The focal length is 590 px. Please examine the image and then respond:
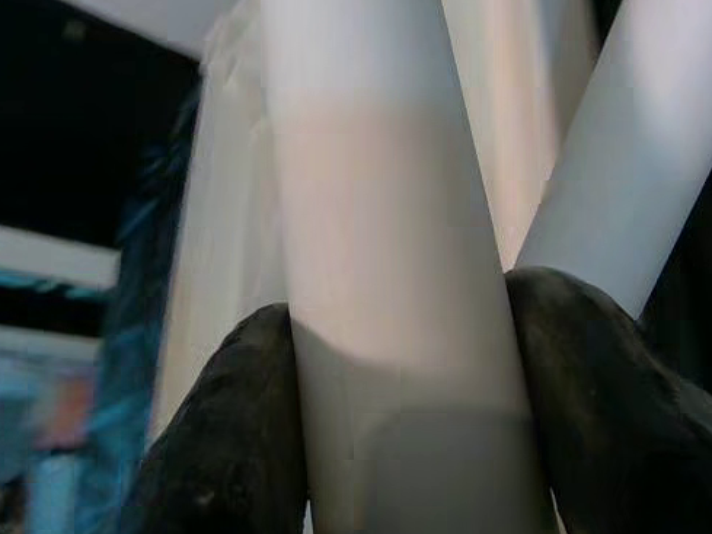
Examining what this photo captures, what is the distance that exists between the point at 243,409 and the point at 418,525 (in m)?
0.026

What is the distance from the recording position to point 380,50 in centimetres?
8.9

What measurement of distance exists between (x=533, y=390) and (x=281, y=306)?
39mm

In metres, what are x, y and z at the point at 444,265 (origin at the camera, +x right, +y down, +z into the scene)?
(0.012, 0.000, 0.081)

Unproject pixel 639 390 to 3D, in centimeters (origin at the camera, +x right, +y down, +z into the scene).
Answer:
(3.0, 1.3, 6.2)

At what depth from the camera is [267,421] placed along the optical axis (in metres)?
0.068

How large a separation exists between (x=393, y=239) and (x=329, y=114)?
2.3 centimetres

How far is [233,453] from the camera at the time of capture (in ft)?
0.201

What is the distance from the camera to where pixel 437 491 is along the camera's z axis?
7.4 cm

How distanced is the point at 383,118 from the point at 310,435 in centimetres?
4.6

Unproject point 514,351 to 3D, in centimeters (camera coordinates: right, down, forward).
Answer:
(2.2, 1.2, 8.3)

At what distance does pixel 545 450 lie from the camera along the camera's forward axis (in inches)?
3.03

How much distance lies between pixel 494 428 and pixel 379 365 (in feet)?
0.054

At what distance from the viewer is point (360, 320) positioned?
7.9cm

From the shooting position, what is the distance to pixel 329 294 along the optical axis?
8.2cm

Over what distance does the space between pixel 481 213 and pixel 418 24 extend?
3.2 cm

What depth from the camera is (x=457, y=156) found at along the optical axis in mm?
89

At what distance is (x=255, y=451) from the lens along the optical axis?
0.063 metres
